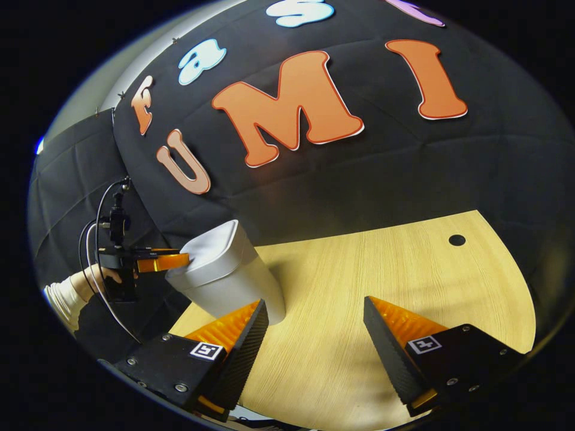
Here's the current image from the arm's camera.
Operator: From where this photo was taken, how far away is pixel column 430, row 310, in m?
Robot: Approximately 0.280 m.
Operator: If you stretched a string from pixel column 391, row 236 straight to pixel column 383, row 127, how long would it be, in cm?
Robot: Around 38.1 cm.
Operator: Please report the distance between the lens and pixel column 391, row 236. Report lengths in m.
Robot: Looks like 0.561 m.
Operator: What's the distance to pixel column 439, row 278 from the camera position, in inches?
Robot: 13.2 in, roughly.
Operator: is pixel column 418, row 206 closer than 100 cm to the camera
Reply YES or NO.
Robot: YES
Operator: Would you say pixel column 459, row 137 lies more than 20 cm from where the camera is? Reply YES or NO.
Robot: YES
